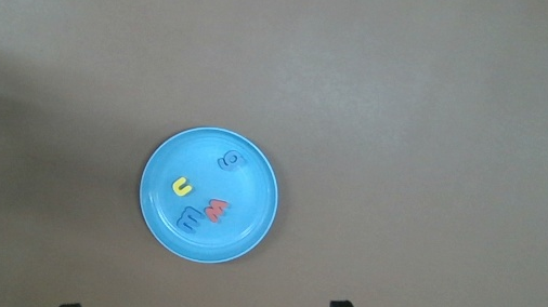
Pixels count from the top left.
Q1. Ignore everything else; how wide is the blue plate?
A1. 198 millimeters

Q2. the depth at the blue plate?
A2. 618 millimeters

